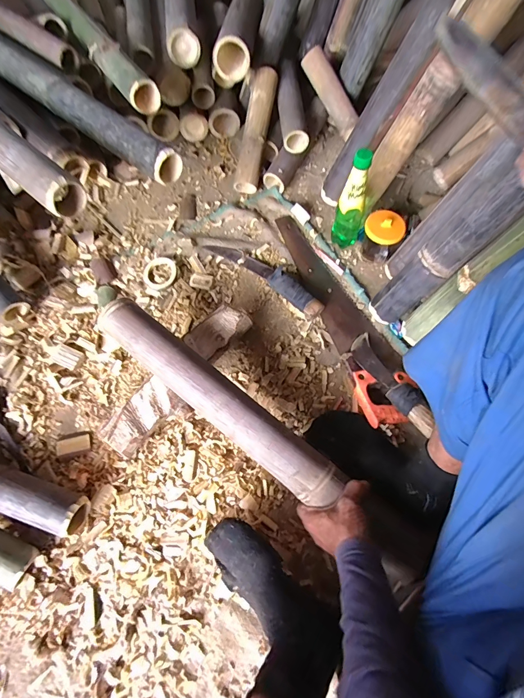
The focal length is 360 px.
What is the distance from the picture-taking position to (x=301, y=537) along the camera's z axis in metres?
0.579

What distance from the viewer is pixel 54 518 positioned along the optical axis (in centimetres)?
53.4

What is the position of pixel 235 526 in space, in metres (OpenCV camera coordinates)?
(-0.039, 0.258, 0.518)

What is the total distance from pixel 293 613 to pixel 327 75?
3.336 feet

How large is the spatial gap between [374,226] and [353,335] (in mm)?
219

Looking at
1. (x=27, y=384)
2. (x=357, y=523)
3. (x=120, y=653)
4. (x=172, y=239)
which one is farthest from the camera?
(x=172, y=239)

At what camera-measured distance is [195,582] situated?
556 millimetres

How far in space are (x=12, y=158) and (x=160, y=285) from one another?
0.307 m

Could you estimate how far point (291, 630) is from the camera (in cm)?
45.4

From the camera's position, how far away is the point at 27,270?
744mm

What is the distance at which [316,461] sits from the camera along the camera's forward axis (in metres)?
0.536

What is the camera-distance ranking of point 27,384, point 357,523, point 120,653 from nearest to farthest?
point 357,523 → point 120,653 → point 27,384

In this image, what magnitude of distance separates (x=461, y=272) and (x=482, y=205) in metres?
0.109

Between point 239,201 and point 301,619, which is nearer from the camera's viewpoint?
point 301,619

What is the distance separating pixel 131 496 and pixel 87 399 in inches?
7.73

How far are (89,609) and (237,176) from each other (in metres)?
0.857

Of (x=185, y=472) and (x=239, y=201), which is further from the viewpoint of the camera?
(x=239, y=201)

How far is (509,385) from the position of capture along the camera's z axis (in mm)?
292

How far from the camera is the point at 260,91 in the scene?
0.796 metres

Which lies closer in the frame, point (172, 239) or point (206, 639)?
point (206, 639)

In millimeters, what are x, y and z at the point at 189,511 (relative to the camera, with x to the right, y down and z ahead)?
(-120, 269, 590)

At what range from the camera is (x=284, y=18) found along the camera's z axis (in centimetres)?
75.1

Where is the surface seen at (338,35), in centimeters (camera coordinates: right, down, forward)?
(18.0, -73.6, 84.0)
